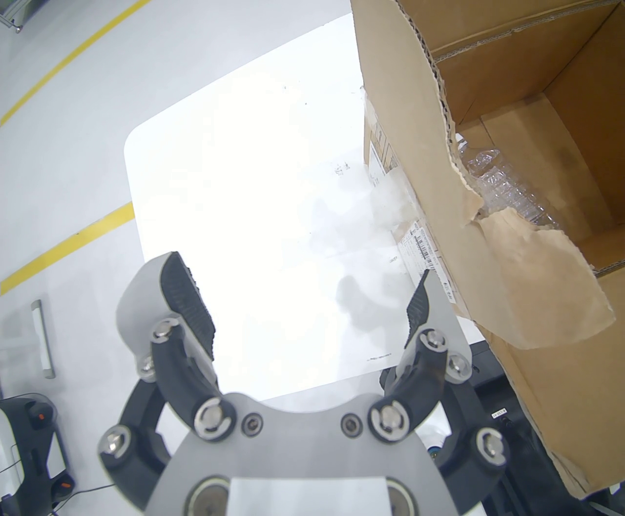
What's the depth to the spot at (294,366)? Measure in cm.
36.9 cm

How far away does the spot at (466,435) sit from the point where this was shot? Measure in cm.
6.8 cm

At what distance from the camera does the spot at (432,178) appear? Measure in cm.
12.4 cm

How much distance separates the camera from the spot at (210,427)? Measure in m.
0.059 m

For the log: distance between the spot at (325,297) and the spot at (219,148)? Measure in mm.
332 mm

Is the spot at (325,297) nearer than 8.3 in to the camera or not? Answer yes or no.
no

